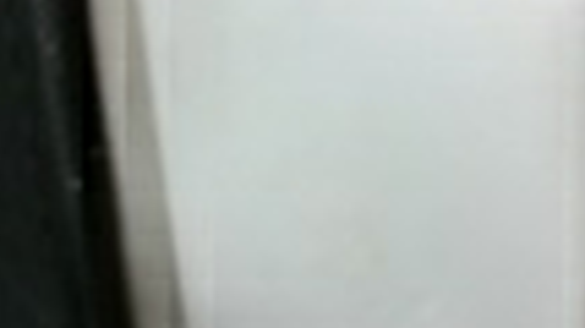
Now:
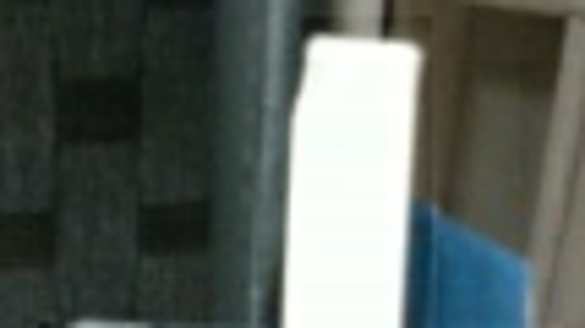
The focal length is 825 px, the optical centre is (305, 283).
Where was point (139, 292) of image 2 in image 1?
out of view
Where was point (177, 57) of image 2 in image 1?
out of view
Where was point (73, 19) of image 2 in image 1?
out of view
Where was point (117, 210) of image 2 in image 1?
out of view
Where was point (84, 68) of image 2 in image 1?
out of view
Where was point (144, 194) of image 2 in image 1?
out of view
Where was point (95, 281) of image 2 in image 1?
out of view
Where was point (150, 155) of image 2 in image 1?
out of view
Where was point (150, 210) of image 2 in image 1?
out of view
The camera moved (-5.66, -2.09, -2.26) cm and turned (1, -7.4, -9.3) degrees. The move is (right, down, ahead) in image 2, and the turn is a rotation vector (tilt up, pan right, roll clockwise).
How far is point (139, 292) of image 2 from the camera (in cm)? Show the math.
In image 1: out of view, so can't triangulate
Estimated depth ≈ 41.0 cm
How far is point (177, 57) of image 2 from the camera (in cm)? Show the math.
In image 1: out of view, so can't triangulate
Estimated depth ≈ 35.8 cm
